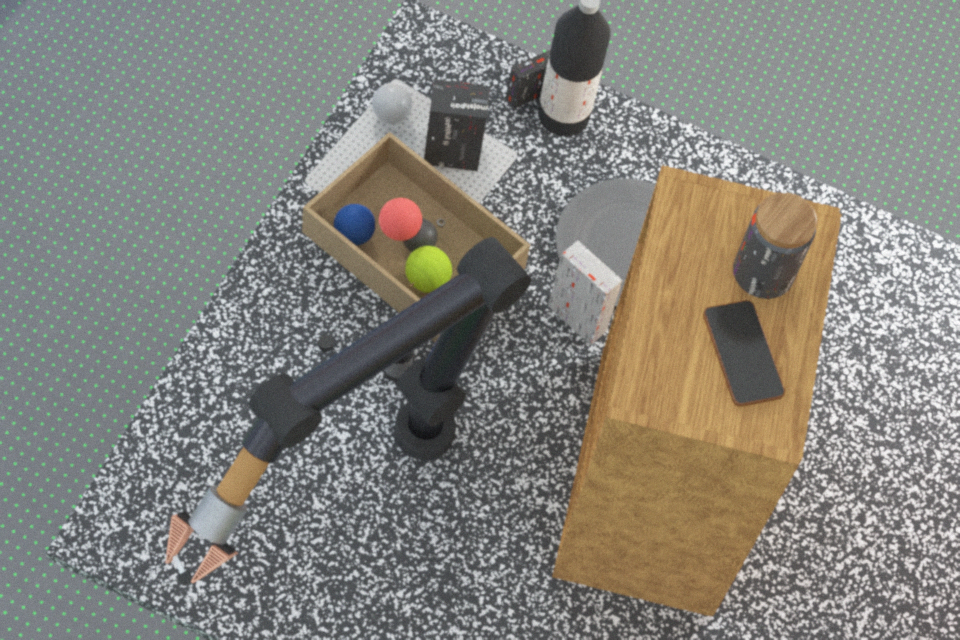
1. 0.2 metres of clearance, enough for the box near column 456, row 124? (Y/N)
Y.
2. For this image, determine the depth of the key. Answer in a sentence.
The key sits about 2.77 metres away.
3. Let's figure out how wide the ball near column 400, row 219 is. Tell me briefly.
roughly 0.07 metres
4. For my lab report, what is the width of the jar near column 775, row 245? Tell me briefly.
Something like 0.08 metres.
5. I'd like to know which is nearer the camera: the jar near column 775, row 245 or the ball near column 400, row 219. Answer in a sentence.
Pretty sure it's the jar.
